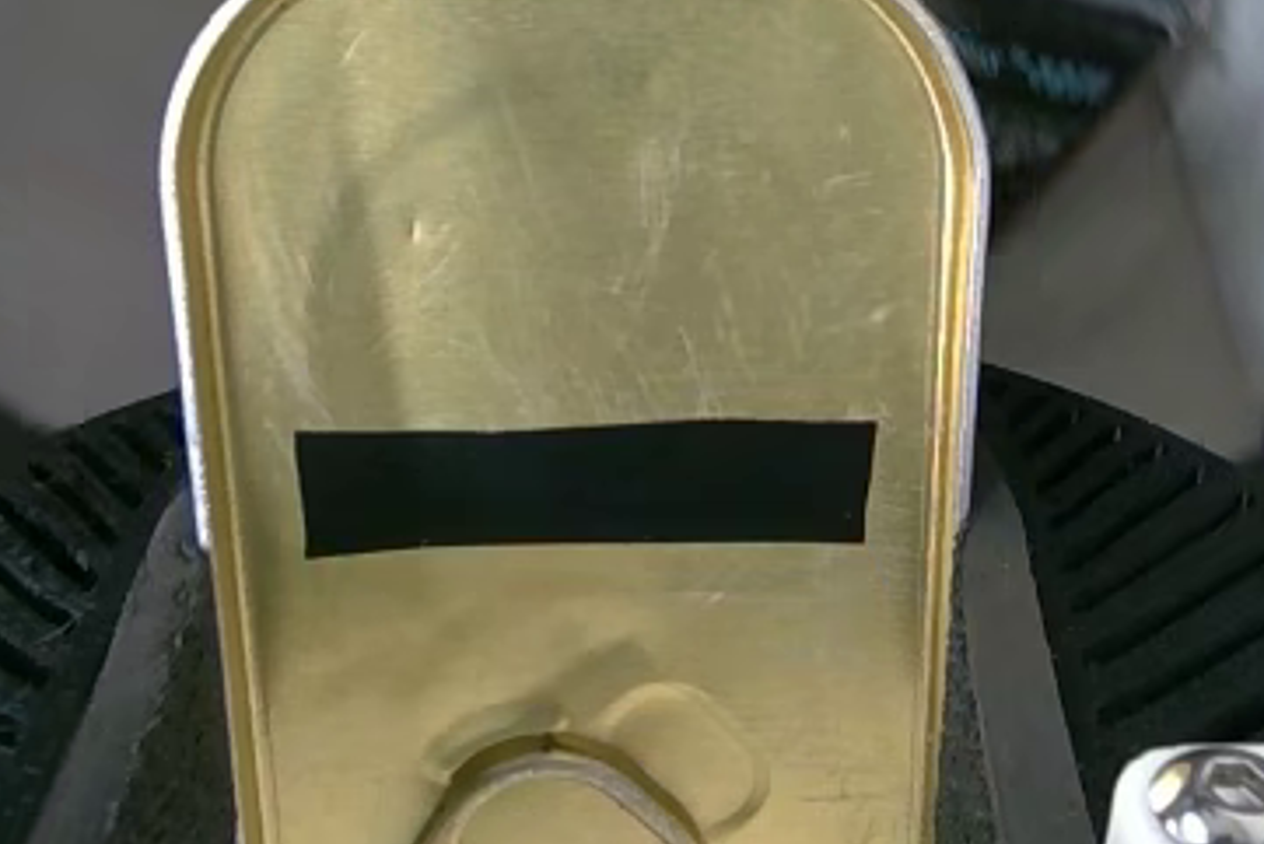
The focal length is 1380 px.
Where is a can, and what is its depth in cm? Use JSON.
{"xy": [572, 222], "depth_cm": 9.2}
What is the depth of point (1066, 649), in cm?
8.2
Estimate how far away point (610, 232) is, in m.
0.092
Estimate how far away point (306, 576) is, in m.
0.095
